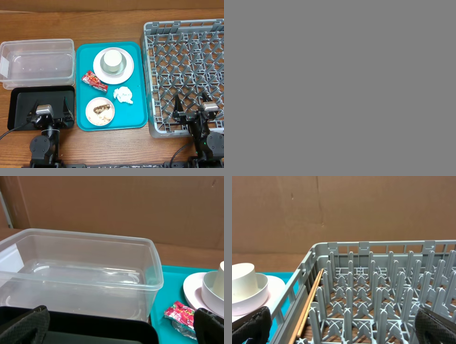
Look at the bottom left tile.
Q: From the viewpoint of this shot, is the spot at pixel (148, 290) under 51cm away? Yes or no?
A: Yes.
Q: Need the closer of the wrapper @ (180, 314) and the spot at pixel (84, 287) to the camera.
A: The spot at pixel (84, 287).
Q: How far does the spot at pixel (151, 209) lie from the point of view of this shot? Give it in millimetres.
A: 545mm.
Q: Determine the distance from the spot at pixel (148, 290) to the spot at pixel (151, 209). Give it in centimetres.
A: 41.2cm.
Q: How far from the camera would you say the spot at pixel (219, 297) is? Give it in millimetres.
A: 269mm.
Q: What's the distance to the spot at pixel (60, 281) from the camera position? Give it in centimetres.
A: 22.8cm.
